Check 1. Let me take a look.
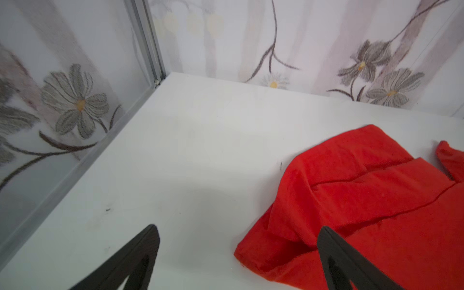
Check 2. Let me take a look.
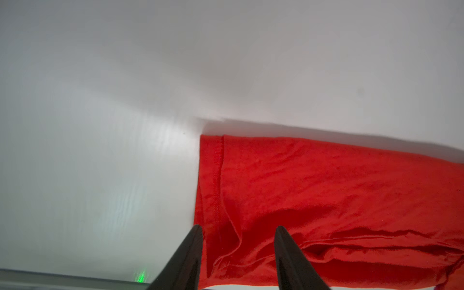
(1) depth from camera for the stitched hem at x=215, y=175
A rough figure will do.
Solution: I'd say 145 mm.
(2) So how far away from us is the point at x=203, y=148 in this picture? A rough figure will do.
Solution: Close to 132 mm.
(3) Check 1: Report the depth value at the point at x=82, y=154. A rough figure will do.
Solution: The point at x=82, y=154 sits about 275 mm away.
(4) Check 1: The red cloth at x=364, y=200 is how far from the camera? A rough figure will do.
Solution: I'd say 229 mm.
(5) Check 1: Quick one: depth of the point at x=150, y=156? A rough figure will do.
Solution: Its depth is about 256 mm.
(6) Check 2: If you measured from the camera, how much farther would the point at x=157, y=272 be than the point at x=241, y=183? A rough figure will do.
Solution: Something like 59 mm.
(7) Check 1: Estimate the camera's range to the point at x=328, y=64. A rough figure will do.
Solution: It's 388 mm away.
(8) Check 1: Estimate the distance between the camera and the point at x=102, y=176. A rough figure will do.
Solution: I'd estimate 230 mm.
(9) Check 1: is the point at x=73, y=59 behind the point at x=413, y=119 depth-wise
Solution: no
